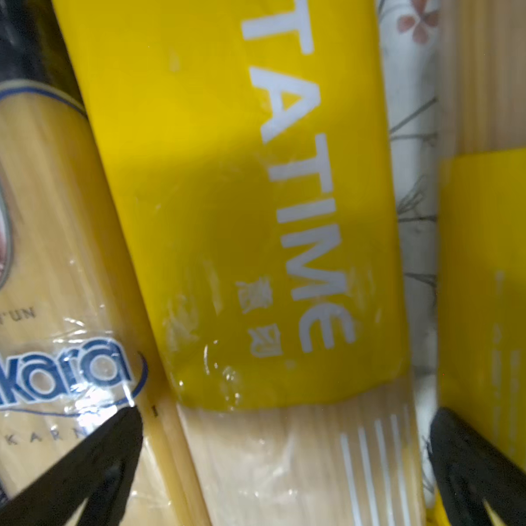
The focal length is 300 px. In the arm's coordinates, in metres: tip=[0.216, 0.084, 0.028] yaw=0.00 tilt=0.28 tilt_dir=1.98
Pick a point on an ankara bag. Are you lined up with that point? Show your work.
Ankara bag: at (17, 273)
Where the gripper would land: (282, 424)
Error right in the picture ≈ -0.081 m
Error up in the picture ≈ 0.045 m
Picture right, in the arm's axes = (cos(yaw), sin(yaw)) = (cos(0.00), sin(0.00)) = (1.000, 0.000)
Picture up, in the arm's axes = (-sin(yaw), cos(yaw)) = (0.000, 1.000)
Move = error right × picture right + error up × picture up = -0.081 × (1.000, 0.000) + 0.045 × (0.000, 1.000) = (-0.081, 0.045) m
Target = tip + move = (0.216, 0.084) + (-0.081, 0.045) = (0.135, 0.129) m
Distance to move = √((-0.081)² + 0.045²) = 0.093 m
Lined up (within 0.02 m)? 0.093 ≥ 0.02, so no
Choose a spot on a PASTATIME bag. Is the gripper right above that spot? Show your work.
PASTATIME bag: at (254, 205)
Where the gripper would land: (282, 424)
Error right in the picture ≈ -0.006 m
Error up in the picture ≈ 0.065 m
Picture right, in the arm's axes = (cos(yaw), sin(yaw)) = (cos(0.00), sin(0.00)) = (1.000, 0.000)
Picture up, in the arm's axes = (-sin(yaw), cos(yaw)) = (0.000, 1.000)
Move = error right × picture right + error up × picture up = -0.006 × (1.000, 0.000) + 0.065 × (0.000, 1.000) = (-0.006, 0.065) m
Target = tip + move = (0.216, 0.084) + (-0.006, 0.065) = (0.210, 0.149) m
Distance to move = √((-0.006)² + 0.065²) = 0.065 m
Lined up (within 0.02 m)? 0.065 ≥ 0.02, so no
